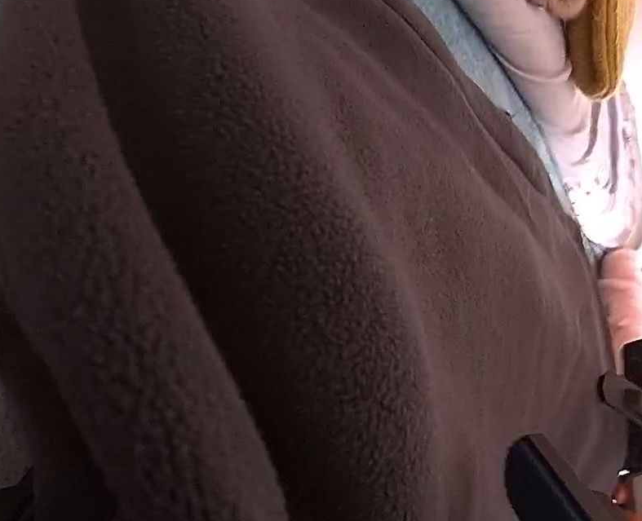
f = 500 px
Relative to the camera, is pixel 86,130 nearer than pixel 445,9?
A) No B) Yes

B) Yes

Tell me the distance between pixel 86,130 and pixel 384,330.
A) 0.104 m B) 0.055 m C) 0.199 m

B) 0.055 m

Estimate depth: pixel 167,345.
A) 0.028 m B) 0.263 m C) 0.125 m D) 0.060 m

D) 0.060 m

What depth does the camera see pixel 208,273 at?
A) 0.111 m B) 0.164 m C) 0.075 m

C) 0.075 m

